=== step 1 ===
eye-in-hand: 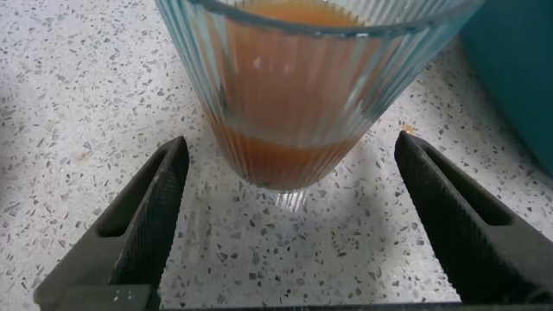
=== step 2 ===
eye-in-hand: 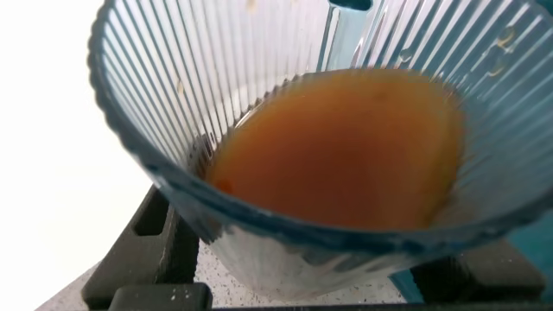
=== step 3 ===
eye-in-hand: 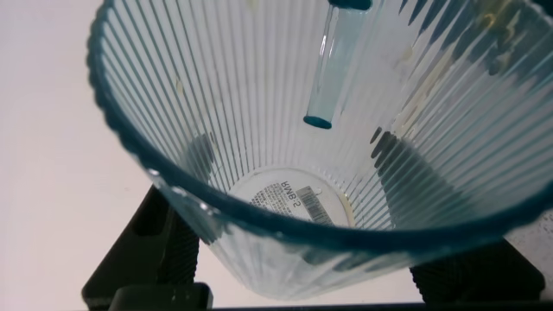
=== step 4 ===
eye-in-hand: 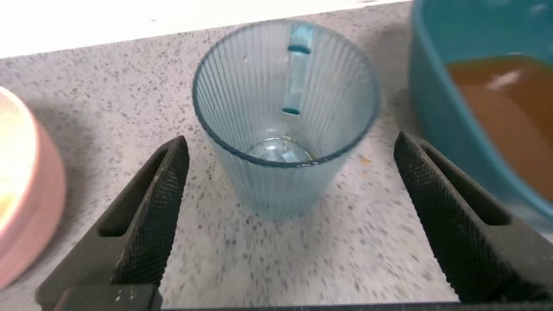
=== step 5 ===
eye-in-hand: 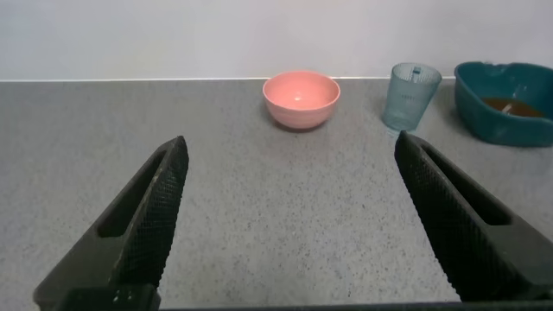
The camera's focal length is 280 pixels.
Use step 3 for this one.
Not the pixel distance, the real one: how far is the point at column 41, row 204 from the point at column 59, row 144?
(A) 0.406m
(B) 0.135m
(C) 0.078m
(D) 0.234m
(C)

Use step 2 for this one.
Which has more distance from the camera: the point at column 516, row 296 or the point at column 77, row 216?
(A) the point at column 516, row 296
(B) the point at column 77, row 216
(B)

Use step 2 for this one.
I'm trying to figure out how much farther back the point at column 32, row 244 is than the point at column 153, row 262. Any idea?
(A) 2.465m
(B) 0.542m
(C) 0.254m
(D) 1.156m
(C)

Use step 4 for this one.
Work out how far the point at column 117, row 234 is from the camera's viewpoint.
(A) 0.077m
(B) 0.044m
(A)

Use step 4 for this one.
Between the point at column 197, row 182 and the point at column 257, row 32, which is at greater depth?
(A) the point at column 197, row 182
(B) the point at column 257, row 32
(A)

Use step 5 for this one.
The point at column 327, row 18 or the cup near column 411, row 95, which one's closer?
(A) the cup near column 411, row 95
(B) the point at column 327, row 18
(A)

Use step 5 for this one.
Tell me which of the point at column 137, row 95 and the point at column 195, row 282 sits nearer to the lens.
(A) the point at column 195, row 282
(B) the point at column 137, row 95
(A)

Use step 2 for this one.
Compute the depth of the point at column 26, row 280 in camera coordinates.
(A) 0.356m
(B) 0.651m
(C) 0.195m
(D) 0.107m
(A)

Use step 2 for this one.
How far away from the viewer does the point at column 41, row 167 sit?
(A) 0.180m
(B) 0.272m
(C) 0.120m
(B)

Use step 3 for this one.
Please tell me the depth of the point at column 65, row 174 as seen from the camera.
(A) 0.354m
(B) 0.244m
(A)

